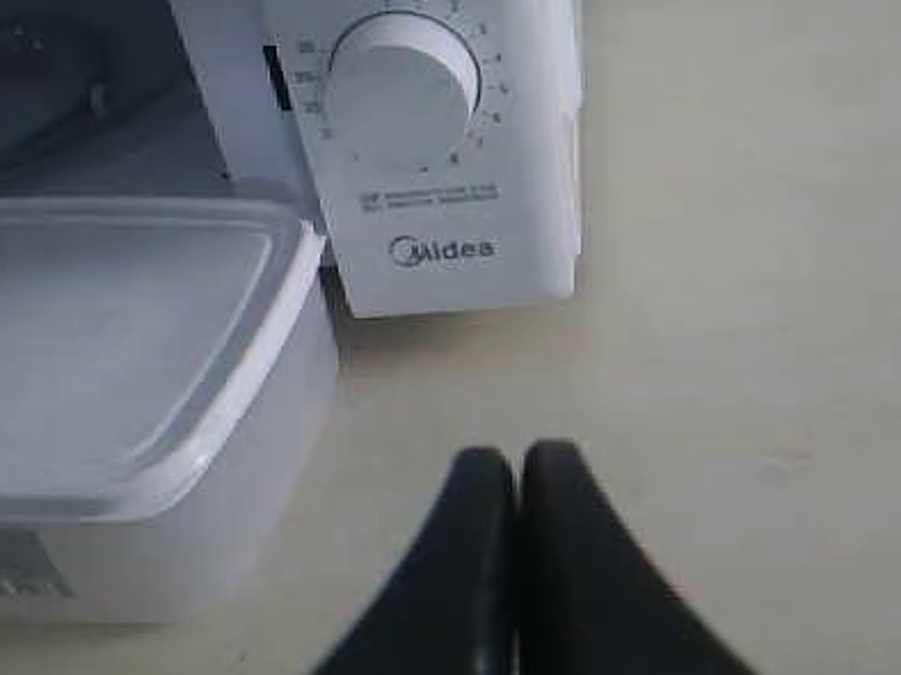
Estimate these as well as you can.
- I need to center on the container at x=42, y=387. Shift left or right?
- Left.
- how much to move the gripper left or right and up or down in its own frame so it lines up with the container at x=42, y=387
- Left 13cm, down 8cm.
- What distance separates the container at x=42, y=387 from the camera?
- About 32cm.
